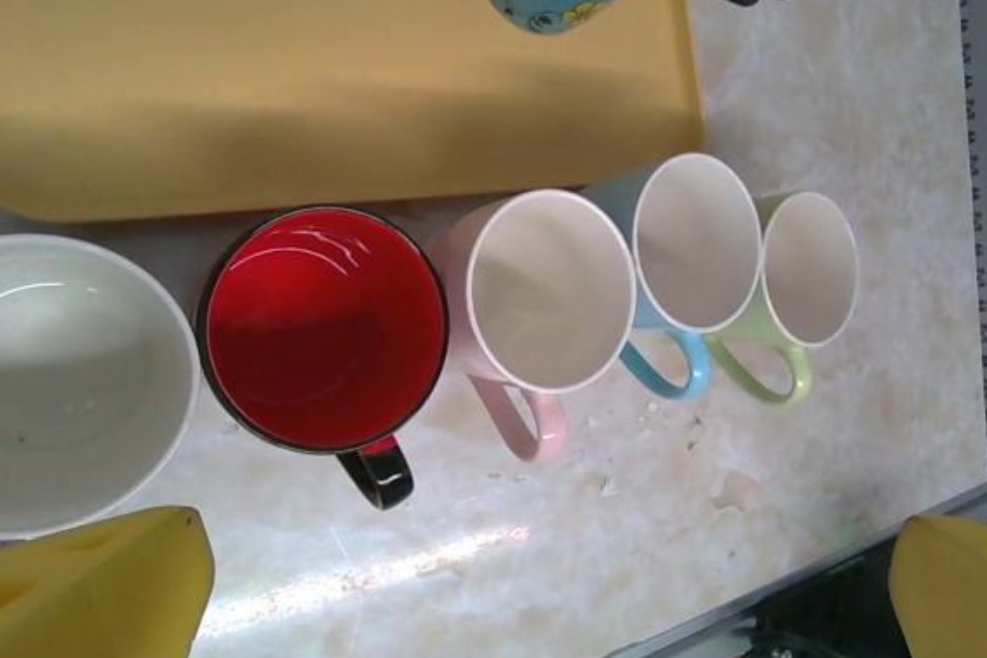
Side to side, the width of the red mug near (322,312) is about eighty-seven millimetres.
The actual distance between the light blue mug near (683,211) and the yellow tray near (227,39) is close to two hundred thirty-one millimetres.
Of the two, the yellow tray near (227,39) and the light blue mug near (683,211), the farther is the light blue mug.
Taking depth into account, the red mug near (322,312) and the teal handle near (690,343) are one hundred seventy-one millimetres apart.
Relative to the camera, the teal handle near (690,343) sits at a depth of three hundred twenty-four millimetres.
